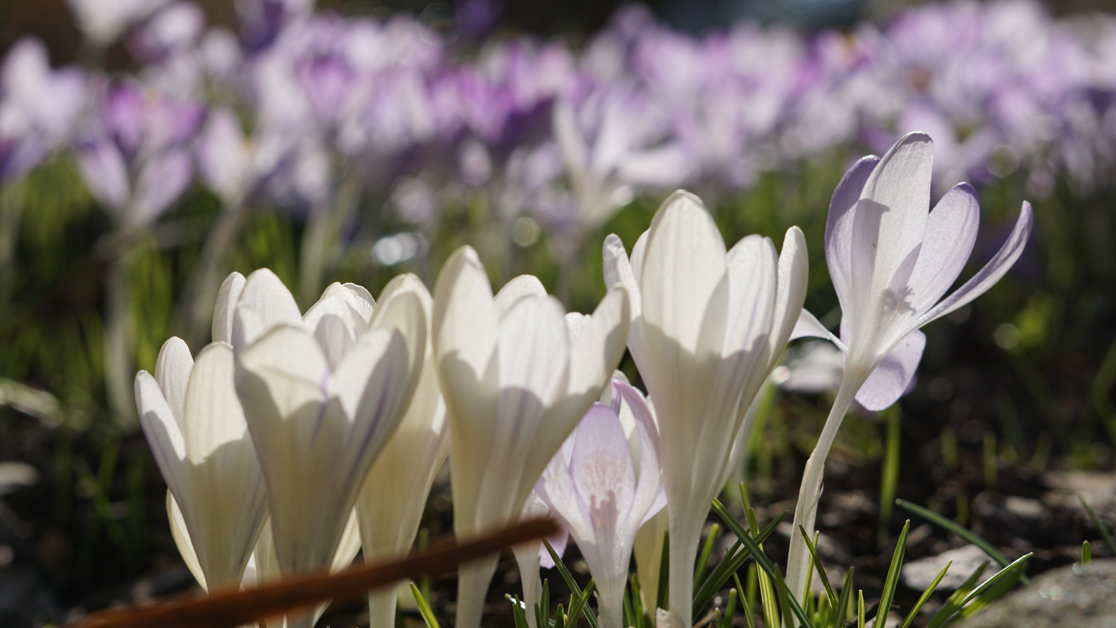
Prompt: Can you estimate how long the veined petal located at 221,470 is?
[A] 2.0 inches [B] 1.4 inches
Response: B

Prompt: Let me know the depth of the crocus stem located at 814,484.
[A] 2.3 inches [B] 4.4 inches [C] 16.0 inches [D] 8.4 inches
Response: D

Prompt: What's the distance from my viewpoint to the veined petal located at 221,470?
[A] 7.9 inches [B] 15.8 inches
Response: A

